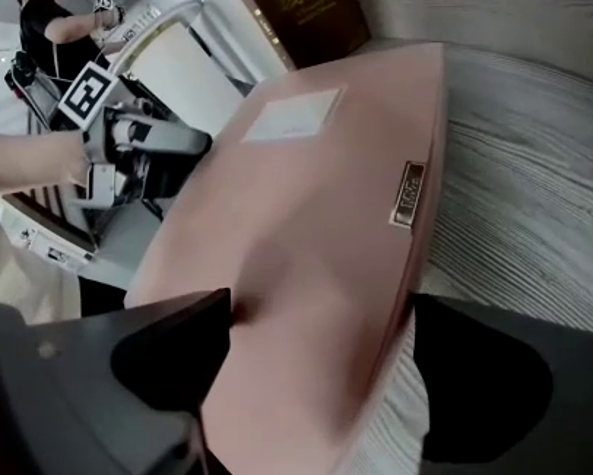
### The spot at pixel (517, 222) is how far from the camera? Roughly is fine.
10 centimetres

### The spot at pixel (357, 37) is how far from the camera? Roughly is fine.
26 centimetres

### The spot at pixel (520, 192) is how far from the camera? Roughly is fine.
11 centimetres

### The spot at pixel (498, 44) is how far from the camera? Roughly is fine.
13 centimetres

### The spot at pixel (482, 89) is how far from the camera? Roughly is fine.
14 centimetres

